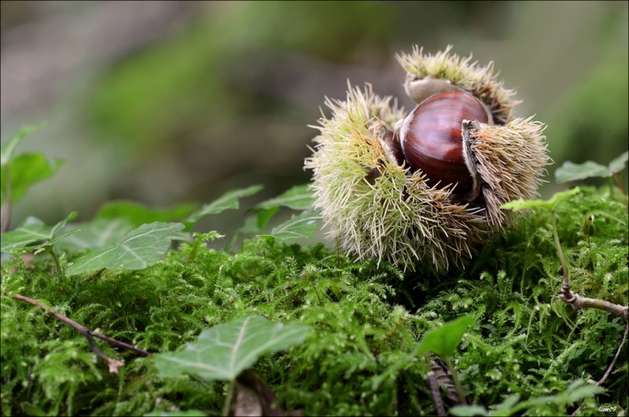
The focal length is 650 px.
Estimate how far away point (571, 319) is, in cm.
18.6
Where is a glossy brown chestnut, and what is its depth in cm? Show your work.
Location: (441, 138)
Endpoints: (432, 186), (449, 92)
Size in the image = √((449 - 432)² + (186 - 92)²) = 96 px
True size ≈ 2.8 cm
Depth = focal length · true size / size in the image = 650 · 2.8 / 96 = 19.0 cm
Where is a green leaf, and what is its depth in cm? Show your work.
Location: (230, 348)
Endpoints: (158, 369), (307, 326)
Size in the image = √((307 - 158)² + (369 - 326)²) = 155 px
True size ≈ 3.6 cm
Depth = focal length · true size / size in the image = 650 · 3.6 / 155 = 15.1 cm
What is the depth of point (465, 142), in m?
0.19
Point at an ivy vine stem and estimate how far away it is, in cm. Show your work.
Location: (562, 260)
Endpoints: (551, 210), (569, 301)
Size in the image = √((569 - 551)² + (301 - 210)²) = 93 px
True size ≈ 2.4 cm
Depth = focal length · true size / size in the image = 650 · 2.4 / 93 = 16.8 cm
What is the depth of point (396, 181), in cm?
19.2
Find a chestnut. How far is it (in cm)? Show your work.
Location: (425, 164)
Endpoints: (321, 214), (531, 117)
Size in the image = √((531 - 321)² + (214 - 117)²) = 231 px
True size ≈ 7.0 cm
Depth = focal length · true size / size in the image = 650 · 7.0 / 231 = 19.7 cm
